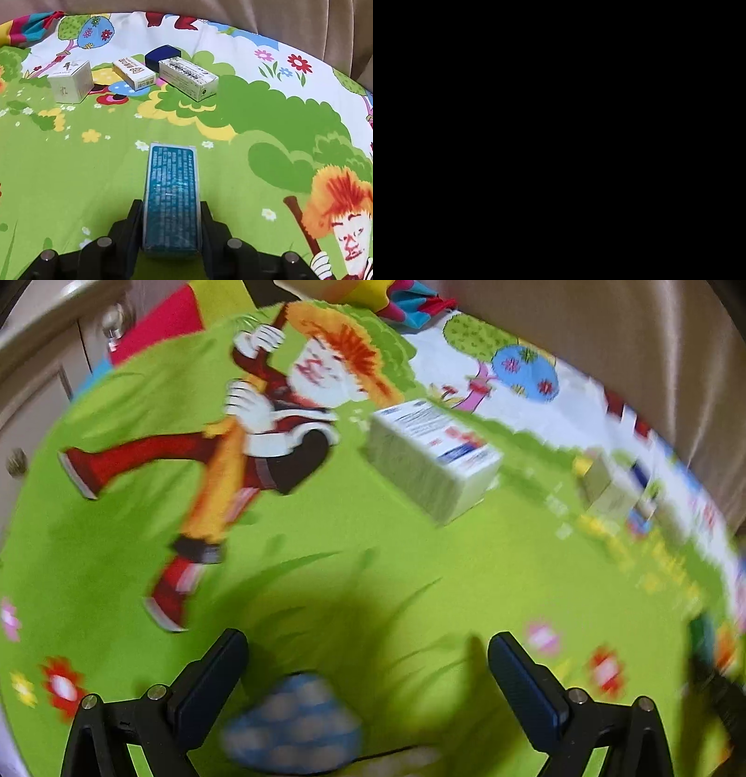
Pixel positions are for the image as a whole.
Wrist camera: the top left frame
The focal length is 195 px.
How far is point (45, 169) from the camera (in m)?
0.147
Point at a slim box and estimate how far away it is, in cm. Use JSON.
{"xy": [133, 74], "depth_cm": 22.3}
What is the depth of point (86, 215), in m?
0.123
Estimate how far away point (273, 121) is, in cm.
19.0
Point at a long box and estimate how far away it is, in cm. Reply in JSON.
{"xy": [188, 78], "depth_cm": 20.2}
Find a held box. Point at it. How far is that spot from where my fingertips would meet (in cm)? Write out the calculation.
Where the fingertips would meet: at (172, 209), depth ≈ 12.9 cm
Held box: at (172, 196), depth ≈ 10.9 cm
Forward = object depth - fingertip depth = 10.9 - 12.9 = -2.0 cm
Right of the fingertips ≈ 0.0 cm
Down from the fingertips ≈ -1.4 cm
Distance = sqrt(forward^2 + right^2 + down^2) = sqrt((-2.0)^2 + 0.0^2 + (-1.4)^2) = 2.4 cm
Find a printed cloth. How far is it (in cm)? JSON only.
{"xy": [72, 186], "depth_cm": 13.8}
